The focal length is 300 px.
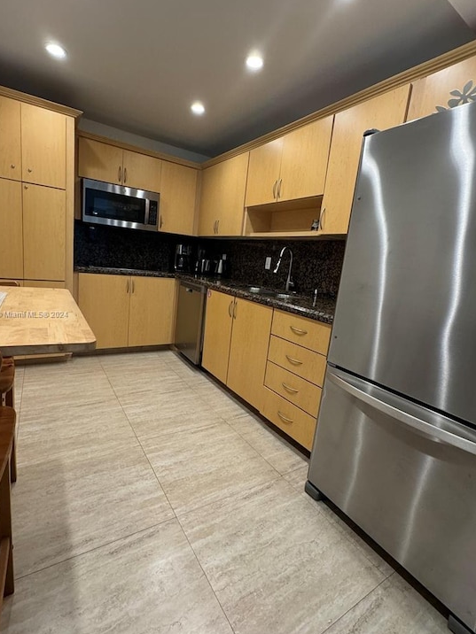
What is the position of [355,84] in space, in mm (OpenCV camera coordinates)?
(817, -1624, 2122)

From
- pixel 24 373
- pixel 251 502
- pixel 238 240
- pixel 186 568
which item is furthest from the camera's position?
pixel 238 240

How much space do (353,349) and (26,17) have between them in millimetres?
2581

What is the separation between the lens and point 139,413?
86.0 inches

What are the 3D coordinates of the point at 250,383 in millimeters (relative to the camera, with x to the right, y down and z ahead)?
(95, 513, 2334)

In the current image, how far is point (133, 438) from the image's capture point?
190 cm

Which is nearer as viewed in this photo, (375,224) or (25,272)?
(375,224)

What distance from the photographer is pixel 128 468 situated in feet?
5.40

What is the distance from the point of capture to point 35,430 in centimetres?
186

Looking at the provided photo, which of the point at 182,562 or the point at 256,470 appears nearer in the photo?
the point at 182,562

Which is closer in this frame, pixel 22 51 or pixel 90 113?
pixel 22 51

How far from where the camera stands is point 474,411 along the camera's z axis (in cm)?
97

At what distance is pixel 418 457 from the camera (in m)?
1.12

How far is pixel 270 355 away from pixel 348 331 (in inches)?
32.8

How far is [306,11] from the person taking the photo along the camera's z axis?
1.51 meters

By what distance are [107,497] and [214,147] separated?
3615mm

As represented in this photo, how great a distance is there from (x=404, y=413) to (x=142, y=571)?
44.4 inches

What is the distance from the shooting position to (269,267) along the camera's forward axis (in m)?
3.05

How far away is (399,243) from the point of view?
45.5 inches

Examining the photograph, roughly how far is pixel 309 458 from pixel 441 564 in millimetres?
748

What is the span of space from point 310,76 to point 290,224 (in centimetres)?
107

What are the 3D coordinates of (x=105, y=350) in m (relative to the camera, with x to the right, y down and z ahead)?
(-1.45, 0.36, 3.30)

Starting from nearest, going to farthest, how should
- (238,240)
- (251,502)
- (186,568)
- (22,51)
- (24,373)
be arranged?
(186,568) → (251,502) → (22,51) → (24,373) → (238,240)
